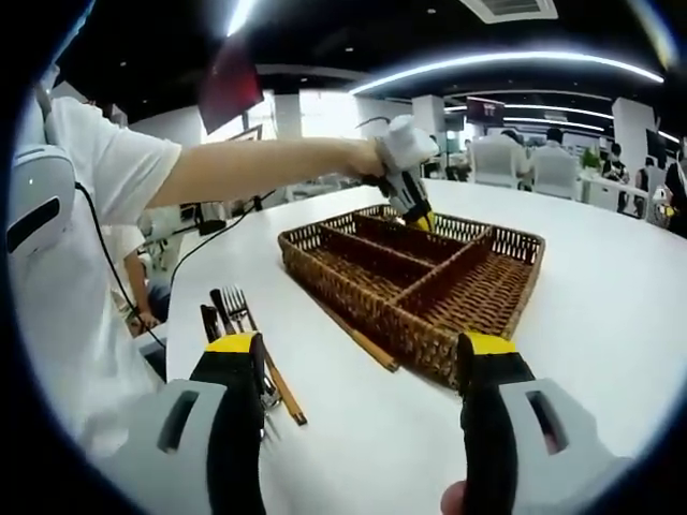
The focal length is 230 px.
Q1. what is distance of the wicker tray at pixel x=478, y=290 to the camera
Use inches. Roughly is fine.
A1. 10

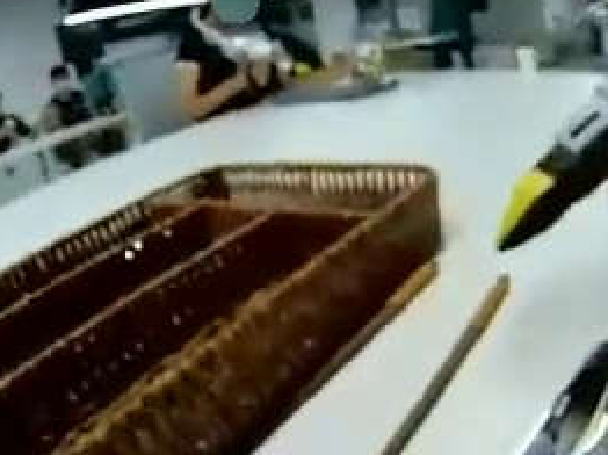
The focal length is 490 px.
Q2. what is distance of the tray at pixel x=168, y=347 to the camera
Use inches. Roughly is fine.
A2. 10

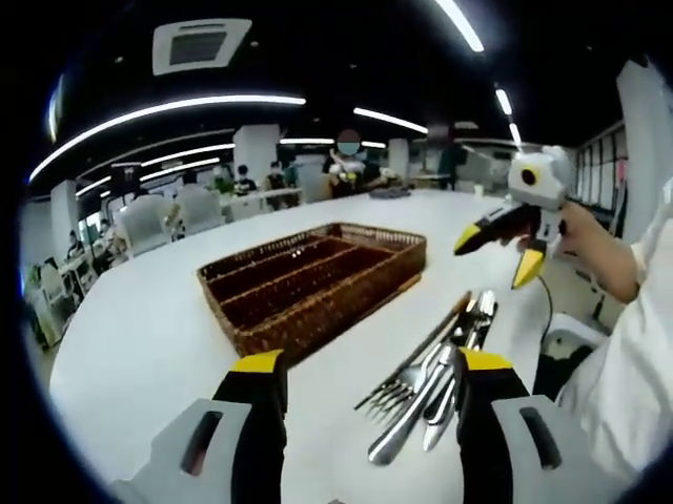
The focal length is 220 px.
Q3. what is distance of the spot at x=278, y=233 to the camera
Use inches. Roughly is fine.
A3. 26

